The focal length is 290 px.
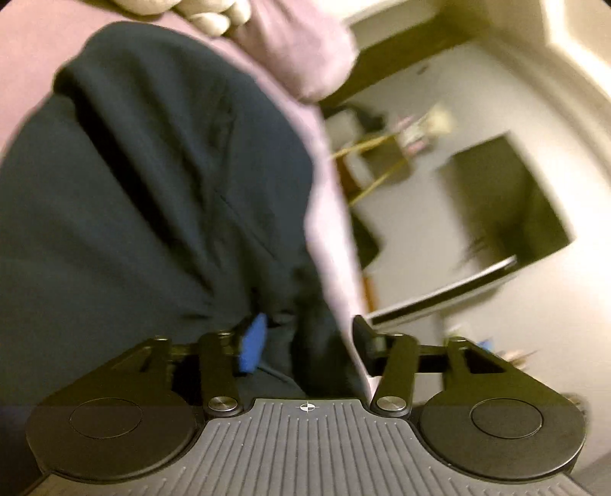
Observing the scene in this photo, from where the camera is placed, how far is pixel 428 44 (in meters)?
2.431

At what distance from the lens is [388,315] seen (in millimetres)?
1535

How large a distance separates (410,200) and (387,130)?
0.742 m

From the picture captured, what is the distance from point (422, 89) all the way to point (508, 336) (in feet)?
7.465

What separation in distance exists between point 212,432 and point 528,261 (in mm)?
1840

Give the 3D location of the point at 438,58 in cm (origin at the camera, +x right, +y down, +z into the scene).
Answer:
(139.6, -207.1, 227.4)

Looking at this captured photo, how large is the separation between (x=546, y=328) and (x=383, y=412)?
1.753 metres

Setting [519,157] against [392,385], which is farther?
[519,157]

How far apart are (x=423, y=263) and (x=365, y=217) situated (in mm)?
594

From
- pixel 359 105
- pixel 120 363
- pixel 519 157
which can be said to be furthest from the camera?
pixel 359 105

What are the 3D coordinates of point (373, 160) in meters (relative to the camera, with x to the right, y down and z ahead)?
(0.546, -0.765, 2.227)

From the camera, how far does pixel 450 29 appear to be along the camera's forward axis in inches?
90.87

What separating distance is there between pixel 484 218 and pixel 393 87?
1.727 metres

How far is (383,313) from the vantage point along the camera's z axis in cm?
154.8

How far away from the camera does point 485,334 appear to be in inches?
53.10

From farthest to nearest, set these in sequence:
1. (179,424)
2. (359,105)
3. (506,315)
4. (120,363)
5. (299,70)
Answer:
1. (359,105)
2. (506,315)
3. (299,70)
4. (120,363)
5. (179,424)

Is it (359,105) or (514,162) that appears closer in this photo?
(514,162)

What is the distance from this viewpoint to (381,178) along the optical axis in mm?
2078

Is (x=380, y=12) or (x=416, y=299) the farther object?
(x=380, y=12)

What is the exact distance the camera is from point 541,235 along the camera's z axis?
1.312 m

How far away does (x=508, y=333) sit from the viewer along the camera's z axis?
4.194 feet

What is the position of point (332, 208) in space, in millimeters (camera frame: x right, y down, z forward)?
(54, -97, 607)

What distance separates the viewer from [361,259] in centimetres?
185.6
